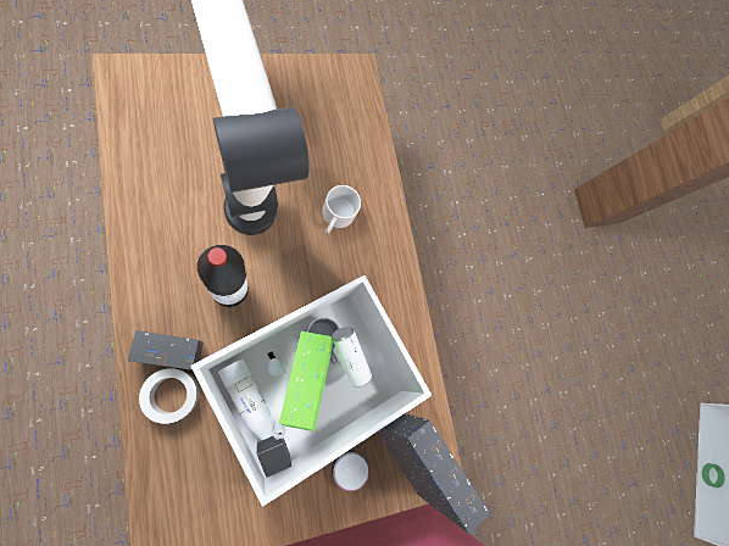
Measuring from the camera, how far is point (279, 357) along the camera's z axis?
3.466ft

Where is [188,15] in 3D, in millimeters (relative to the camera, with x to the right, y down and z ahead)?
(-757, -1106, 1890)

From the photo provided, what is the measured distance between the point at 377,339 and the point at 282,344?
232 millimetres

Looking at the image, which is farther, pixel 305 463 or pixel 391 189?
pixel 391 189

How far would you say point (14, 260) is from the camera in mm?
1535

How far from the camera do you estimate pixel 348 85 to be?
4.166ft

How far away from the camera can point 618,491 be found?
1844mm

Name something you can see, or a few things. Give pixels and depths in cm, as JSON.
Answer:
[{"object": "can", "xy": [350, 471], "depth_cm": 100.4}, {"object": "box", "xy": [306, 382], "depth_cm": 89.3}, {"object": "bottle", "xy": [223, 274], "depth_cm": 81.1}]

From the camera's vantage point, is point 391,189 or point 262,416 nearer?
point 262,416

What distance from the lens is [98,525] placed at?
1418 mm

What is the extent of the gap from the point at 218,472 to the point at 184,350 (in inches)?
11.25

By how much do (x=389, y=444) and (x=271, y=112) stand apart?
0.772 meters

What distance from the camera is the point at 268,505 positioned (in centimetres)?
98.3

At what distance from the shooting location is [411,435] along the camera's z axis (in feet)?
2.662

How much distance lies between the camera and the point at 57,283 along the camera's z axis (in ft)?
5.081

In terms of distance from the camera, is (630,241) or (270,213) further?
(630,241)

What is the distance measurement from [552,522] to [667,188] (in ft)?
4.556

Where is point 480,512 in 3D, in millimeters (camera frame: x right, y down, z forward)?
(215, 444, 808)
